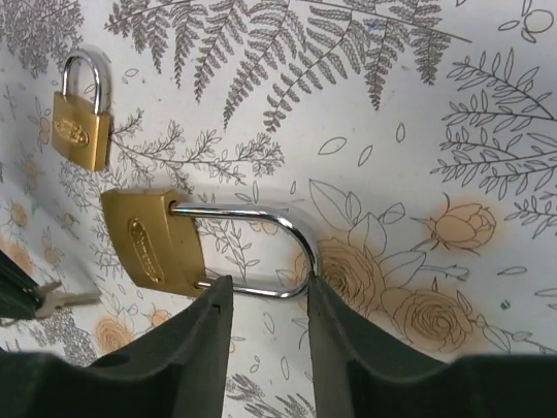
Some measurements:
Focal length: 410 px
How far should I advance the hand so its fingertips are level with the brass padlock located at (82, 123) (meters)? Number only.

0.093

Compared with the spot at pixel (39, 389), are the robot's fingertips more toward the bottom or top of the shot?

top

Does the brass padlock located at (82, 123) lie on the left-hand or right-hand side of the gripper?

left

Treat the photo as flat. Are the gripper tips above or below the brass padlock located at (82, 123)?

below

